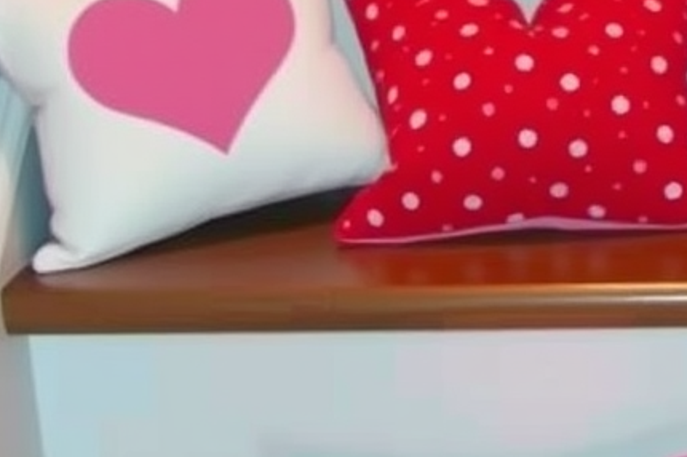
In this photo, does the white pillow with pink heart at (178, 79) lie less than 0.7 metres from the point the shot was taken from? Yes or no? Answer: No
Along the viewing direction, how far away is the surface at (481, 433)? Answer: 1.83 metres
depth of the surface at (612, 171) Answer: 1.83 metres
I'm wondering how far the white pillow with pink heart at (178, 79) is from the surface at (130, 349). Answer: 0.21 metres
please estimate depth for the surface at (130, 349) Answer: 1.84 metres
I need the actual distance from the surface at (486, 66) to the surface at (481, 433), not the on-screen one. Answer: 0.28 metres
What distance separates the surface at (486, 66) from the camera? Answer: 1.81 metres
